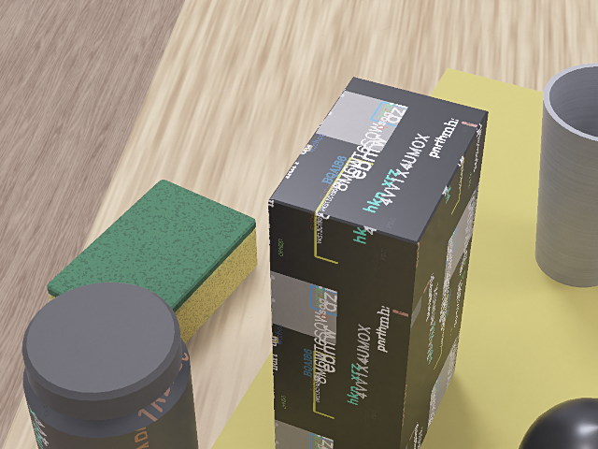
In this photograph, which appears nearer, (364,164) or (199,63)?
(364,164)

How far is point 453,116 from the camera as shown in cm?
50.4

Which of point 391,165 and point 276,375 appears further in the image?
point 276,375

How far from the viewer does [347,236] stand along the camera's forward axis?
0.462 m

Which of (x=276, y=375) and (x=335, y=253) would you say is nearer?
(x=335, y=253)

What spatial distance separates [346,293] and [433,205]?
0.052 m

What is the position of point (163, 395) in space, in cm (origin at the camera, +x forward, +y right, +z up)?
(44.3, -5.0, -6.3)

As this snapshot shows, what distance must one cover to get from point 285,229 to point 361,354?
0.222ft

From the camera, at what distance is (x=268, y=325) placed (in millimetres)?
647

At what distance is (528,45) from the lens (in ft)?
2.746

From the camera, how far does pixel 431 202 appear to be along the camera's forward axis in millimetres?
465

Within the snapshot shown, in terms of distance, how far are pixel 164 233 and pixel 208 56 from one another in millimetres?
217

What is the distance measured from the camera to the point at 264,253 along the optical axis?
687mm

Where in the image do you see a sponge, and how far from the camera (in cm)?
[171,253], 63.7 cm

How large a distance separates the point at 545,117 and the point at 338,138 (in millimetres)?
160

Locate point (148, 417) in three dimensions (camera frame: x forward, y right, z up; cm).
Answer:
(43.9, -5.5, -7.0)

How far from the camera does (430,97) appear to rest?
1.685 ft

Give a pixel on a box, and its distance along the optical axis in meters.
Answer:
[372, 268], 0.468 meters

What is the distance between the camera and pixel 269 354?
633mm
